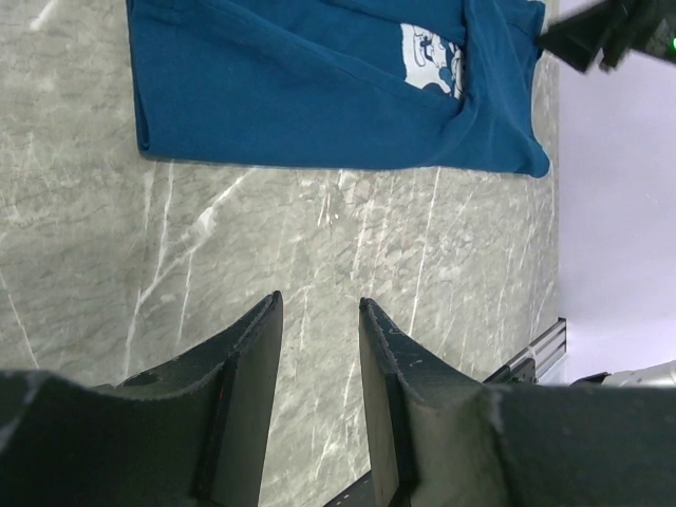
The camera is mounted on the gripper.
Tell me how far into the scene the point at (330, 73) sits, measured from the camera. Close to 12.7 inches.
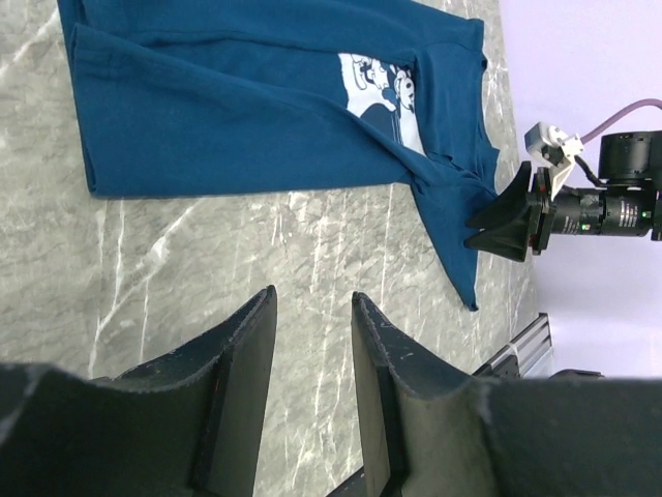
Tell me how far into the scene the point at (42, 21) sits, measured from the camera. Close to 9.8 inches.
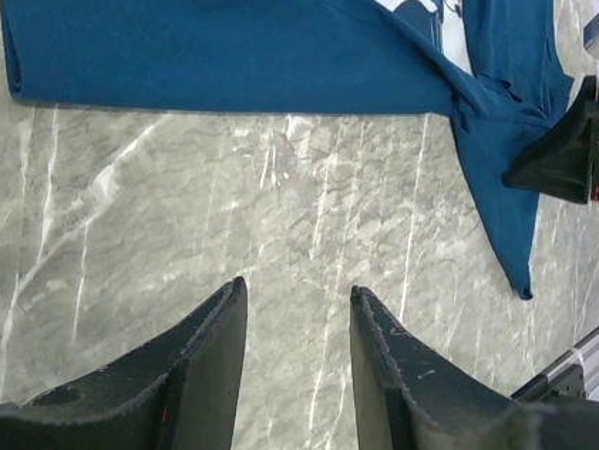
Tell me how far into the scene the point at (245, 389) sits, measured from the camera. Close to 13.5 inches.
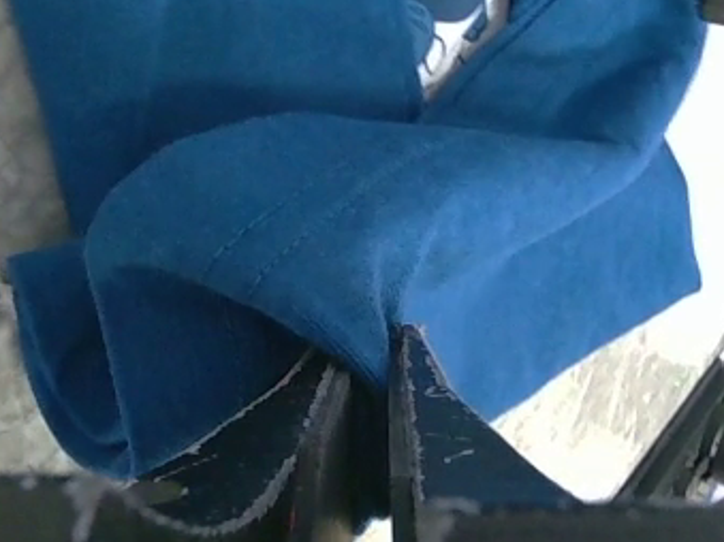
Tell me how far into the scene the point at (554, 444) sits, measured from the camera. Close to 14.6 inches.
